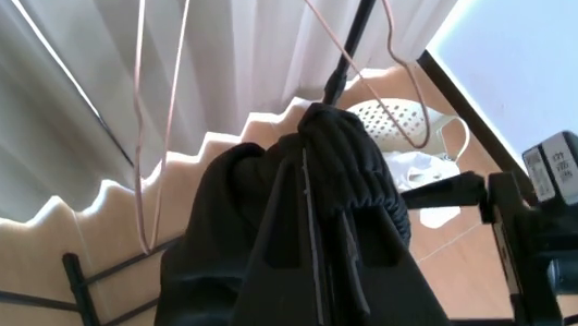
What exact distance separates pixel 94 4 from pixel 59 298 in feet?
3.064

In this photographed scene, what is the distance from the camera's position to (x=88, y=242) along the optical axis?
4.032 ft

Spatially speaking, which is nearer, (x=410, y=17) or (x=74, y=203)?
(x=74, y=203)

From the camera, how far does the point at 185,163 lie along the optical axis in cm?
140.4

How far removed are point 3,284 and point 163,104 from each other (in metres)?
0.802

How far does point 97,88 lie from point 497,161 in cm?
158.2

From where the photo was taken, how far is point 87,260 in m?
1.201

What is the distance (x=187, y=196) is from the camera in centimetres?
134.1

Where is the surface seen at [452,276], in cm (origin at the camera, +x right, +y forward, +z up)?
(62.4, 133.0, -43.3)

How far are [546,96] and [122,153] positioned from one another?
149.7cm

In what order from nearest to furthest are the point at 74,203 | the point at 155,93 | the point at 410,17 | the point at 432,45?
the point at 155,93 → the point at 74,203 → the point at 410,17 → the point at 432,45

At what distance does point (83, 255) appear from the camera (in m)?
1.206

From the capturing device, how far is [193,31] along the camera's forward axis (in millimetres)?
939

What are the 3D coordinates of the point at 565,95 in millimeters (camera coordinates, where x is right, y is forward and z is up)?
(971, 1234, 237)

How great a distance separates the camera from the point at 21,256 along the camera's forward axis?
1.180 m

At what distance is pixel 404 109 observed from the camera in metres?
1.296

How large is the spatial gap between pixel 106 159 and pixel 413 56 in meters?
1.407

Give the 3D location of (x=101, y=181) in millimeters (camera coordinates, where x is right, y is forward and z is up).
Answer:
(-670, 1264, -66)

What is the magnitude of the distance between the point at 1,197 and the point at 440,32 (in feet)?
5.828

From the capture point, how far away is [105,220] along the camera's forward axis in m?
1.270

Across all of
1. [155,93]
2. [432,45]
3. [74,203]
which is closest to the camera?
[155,93]
